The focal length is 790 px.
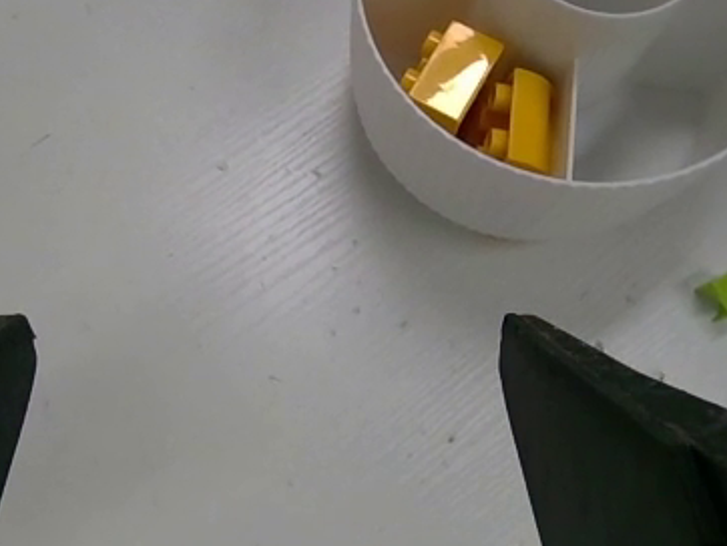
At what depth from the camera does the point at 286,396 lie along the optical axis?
0.315 meters

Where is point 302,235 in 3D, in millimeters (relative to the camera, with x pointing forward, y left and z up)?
(330, 26, 16)

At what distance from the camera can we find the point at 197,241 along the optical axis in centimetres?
32.7

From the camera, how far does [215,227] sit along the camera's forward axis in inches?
12.94

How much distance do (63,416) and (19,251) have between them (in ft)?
0.238

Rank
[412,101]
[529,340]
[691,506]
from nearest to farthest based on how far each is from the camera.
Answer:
[691,506] < [529,340] < [412,101]

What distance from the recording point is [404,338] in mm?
323

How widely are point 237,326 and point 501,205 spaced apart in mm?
117

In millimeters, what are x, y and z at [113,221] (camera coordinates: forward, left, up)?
(327, 107, 22)

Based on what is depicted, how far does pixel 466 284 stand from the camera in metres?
0.330

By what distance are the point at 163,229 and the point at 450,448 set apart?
14.7 centimetres

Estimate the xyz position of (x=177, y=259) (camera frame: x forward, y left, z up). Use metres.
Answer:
(0.325, 0.078, 0.006)

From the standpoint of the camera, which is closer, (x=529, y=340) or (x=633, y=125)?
(x=529, y=340)

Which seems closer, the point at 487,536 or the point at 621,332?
the point at 487,536

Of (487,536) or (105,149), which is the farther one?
(105,149)

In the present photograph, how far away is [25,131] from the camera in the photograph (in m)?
0.333

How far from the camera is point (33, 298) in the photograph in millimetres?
317

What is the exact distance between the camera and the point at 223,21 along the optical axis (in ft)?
1.151

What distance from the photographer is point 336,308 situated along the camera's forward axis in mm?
324

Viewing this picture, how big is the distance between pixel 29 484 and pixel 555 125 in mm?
237

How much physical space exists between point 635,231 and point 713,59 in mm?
77

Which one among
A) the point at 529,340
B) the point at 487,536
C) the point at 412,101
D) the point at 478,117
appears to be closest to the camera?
the point at 529,340

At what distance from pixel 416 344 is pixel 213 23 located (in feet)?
0.560
